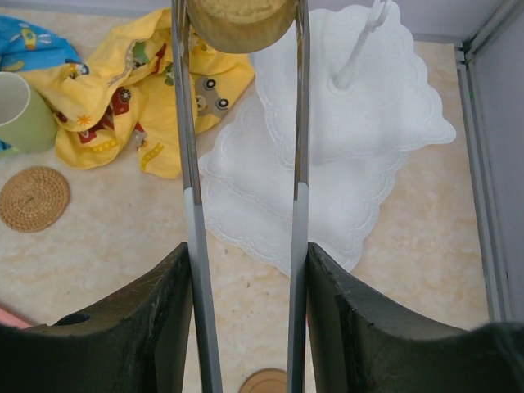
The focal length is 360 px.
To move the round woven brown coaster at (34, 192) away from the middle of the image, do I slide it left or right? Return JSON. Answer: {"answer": "left"}
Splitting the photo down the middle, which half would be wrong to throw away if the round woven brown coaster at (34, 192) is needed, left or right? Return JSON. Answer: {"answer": "left"}
